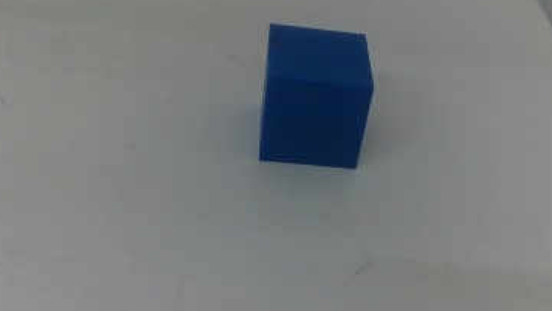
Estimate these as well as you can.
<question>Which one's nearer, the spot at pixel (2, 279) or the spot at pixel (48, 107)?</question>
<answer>the spot at pixel (2, 279)</answer>
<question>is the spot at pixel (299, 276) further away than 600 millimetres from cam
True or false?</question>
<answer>false</answer>
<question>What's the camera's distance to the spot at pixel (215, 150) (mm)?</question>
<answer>348 millimetres</answer>
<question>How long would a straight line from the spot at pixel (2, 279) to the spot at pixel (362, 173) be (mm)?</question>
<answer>173 millimetres</answer>
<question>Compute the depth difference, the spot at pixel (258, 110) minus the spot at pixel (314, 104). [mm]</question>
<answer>52 millimetres</answer>
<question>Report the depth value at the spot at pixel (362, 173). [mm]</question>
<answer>351 millimetres</answer>
